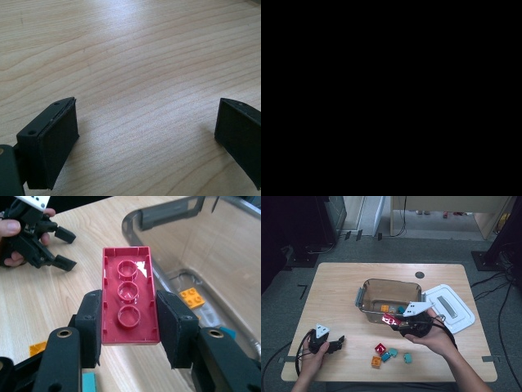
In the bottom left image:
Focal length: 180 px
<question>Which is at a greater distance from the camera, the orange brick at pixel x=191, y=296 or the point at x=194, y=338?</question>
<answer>the orange brick at pixel x=191, y=296</answer>
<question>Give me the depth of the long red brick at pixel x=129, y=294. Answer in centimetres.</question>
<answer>around 10.9 centimeters</answer>
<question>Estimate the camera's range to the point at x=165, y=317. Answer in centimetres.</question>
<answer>around 8.7 centimeters</answer>
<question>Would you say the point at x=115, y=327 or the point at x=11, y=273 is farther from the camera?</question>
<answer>the point at x=11, y=273</answer>
